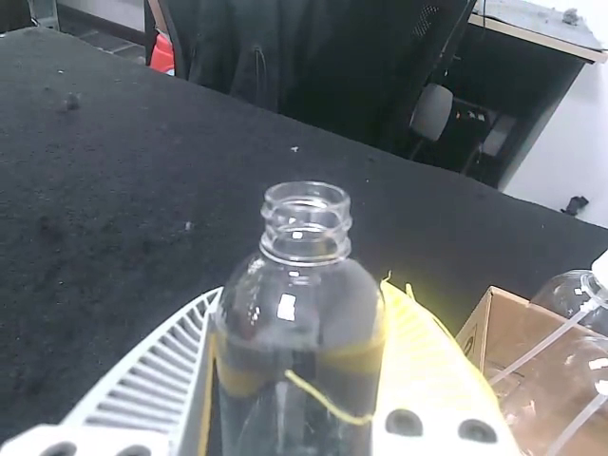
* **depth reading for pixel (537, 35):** 143.8 cm
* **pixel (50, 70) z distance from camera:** 43.2 cm
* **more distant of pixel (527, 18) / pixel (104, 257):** pixel (527, 18)
